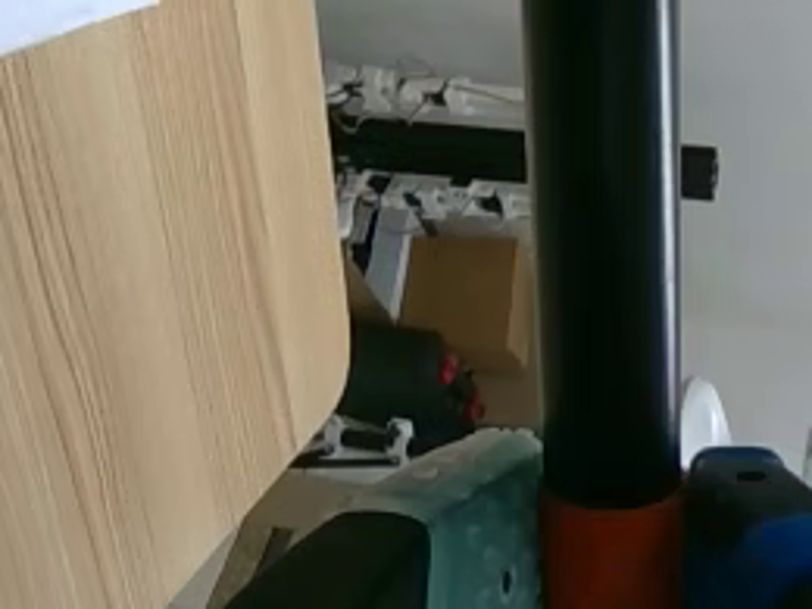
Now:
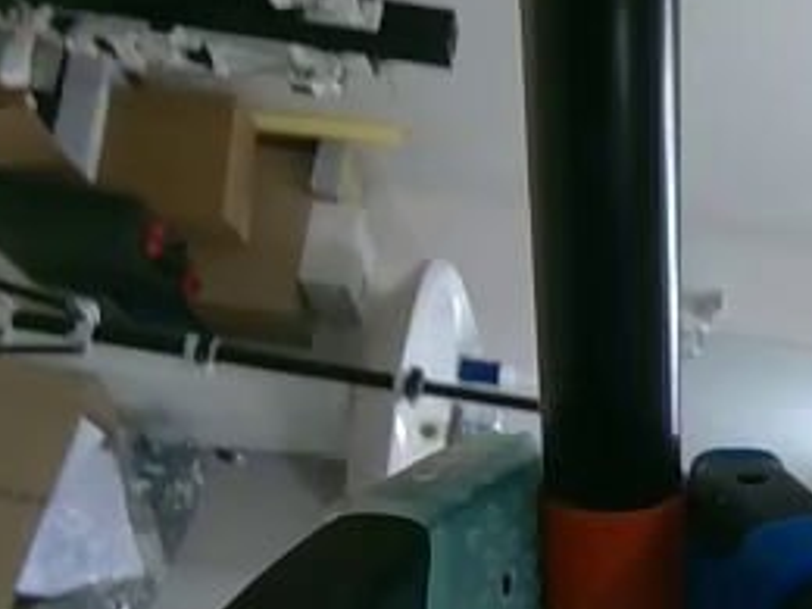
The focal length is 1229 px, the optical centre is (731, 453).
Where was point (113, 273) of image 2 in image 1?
[413, 399]
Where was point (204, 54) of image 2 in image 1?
[495, 202]
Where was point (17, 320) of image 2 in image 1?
[344, 438]
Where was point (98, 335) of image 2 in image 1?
[410, 449]
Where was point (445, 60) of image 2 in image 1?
[708, 194]
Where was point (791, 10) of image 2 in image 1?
out of view
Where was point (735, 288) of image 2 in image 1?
out of view
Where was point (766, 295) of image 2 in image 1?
out of view
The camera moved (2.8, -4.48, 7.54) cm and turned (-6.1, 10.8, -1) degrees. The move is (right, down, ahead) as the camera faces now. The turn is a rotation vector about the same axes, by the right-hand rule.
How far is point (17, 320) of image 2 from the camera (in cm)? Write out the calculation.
In image 1: (344, 438)
Lens distortion: too large to triangulate
Estimated depth ≈ 147.7 cm
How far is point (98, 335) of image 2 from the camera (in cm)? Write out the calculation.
In image 1: (410, 449)
Lens distortion: too large to triangulate
Estimated depth ≈ 148.4 cm
